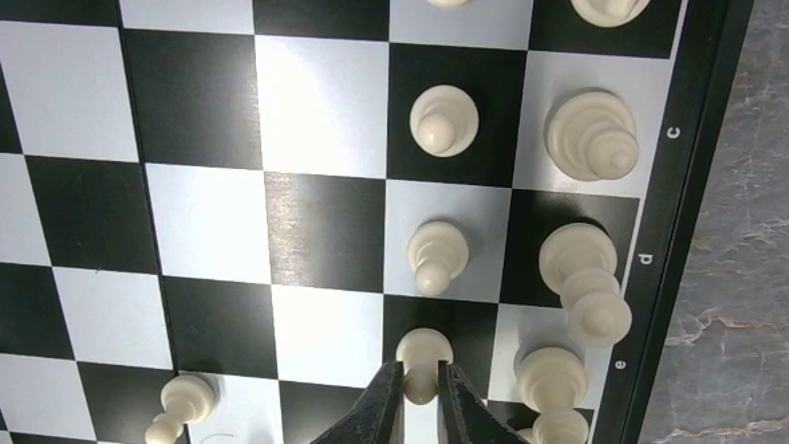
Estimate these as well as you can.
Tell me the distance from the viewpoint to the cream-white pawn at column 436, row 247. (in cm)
14.6 centimetres
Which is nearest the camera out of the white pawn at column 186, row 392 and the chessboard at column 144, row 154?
the chessboard
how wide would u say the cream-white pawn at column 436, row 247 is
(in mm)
16 millimetres
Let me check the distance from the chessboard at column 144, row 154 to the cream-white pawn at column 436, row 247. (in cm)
7.9 centimetres
